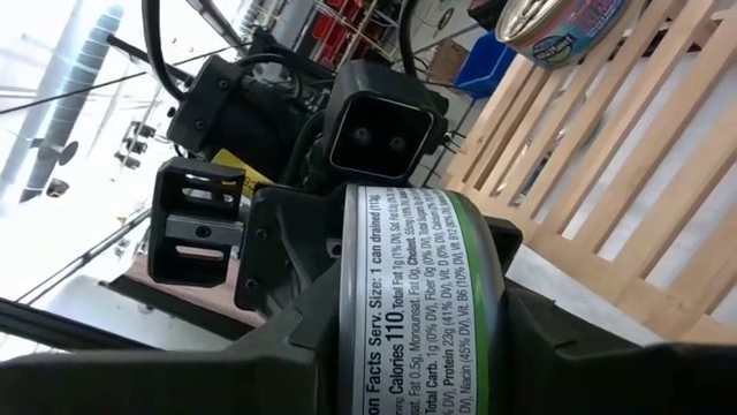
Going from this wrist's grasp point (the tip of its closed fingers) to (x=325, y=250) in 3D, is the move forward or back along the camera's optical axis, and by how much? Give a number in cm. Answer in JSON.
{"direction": "forward", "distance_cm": 5.3}

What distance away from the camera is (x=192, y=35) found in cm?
288.4

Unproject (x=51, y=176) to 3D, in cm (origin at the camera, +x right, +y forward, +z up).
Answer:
(-235.1, 270.8, 23.1)

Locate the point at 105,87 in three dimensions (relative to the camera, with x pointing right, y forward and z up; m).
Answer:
(-2.041, 2.829, 0.928)

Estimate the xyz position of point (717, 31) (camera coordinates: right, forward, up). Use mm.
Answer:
(152, 164, 78)

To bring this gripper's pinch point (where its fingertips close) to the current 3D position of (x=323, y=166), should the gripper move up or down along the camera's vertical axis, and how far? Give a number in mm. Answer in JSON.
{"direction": "up", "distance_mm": 40}

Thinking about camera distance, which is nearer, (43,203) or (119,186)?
(43,203)

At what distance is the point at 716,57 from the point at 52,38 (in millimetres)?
3327

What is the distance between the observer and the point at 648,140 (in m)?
0.17

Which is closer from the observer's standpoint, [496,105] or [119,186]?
[496,105]

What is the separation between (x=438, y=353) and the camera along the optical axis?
0.242 ft

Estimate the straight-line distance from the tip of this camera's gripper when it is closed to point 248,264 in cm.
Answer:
8.7

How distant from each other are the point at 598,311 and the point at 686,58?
0.13 metres

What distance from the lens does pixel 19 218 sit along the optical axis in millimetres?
2584

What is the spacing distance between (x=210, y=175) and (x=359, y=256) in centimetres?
10.7

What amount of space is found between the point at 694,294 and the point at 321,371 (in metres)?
0.14

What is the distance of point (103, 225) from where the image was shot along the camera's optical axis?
3328mm

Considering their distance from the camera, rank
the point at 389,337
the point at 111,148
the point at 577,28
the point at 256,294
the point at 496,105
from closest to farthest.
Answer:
the point at 389,337
the point at 256,294
the point at 577,28
the point at 496,105
the point at 111,148

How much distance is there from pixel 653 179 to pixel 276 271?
0.18m

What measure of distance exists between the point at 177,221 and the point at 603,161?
0.673ft

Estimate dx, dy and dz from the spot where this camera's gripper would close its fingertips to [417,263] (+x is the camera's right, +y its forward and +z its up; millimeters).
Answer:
(-1, -28, 7)

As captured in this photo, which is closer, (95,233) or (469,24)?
(469,24)

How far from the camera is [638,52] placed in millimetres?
200

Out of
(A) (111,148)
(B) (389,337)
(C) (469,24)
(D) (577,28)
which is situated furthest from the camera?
(A) (111,148)

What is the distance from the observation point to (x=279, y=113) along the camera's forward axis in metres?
0.23

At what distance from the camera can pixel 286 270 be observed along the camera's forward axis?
0.17m

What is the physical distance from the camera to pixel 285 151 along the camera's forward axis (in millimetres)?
237
